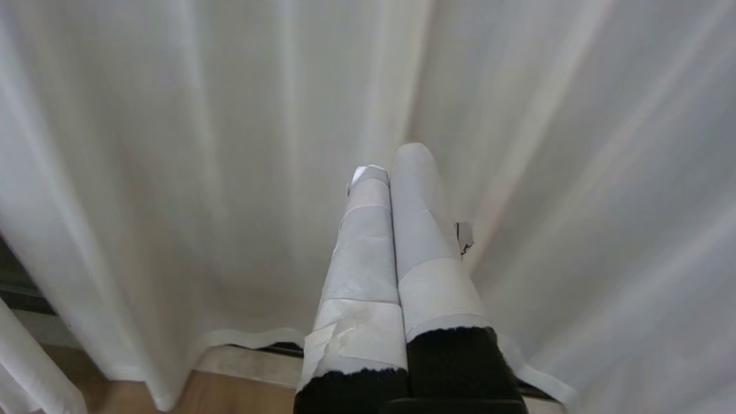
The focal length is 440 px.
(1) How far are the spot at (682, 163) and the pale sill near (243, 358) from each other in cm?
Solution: 96.5 centimeters
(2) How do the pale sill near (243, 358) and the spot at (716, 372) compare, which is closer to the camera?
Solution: The spot at (716, 372)
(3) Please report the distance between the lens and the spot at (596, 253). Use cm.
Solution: 76.2 centimeters
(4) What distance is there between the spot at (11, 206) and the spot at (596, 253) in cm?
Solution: 91.9 centimeters
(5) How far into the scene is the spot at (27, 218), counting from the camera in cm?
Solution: 62.2 centimeters
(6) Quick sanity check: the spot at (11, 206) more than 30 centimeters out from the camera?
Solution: Yes
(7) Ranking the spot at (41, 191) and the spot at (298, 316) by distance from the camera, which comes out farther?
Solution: The spot at (298, 316)
